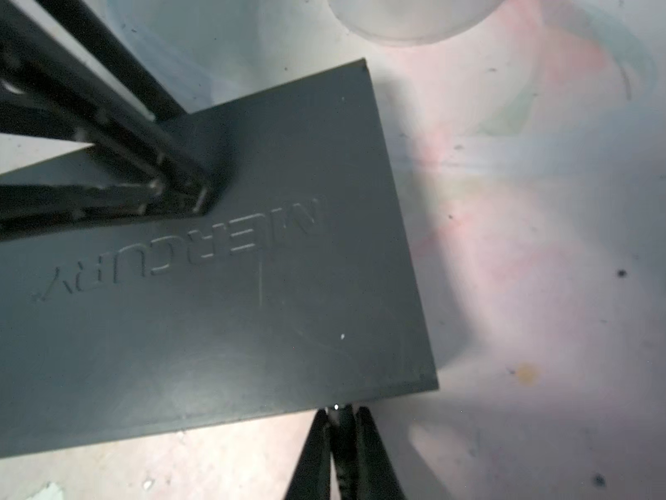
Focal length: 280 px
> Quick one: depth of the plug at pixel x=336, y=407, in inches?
Roughly 3.2in
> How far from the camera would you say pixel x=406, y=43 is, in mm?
Roughly 128mm
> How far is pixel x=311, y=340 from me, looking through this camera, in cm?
Roughly 8.1cm
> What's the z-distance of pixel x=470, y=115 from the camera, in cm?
Roughly 11.5cm
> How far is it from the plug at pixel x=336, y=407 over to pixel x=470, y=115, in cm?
Roughly 11.5cm
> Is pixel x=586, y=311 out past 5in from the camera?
No
